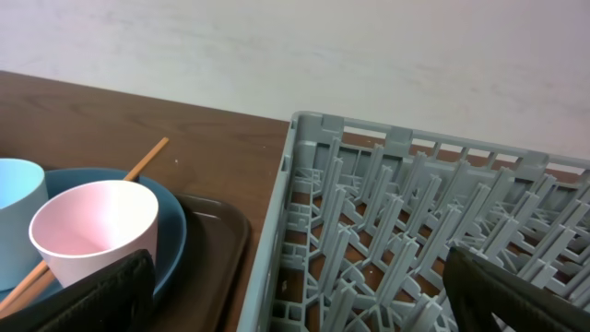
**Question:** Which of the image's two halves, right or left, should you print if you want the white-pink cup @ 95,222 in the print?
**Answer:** left

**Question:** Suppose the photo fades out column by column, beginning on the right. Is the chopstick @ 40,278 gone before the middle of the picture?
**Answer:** no

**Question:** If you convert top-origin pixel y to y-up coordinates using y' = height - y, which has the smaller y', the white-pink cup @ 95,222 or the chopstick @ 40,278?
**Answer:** the chopstick

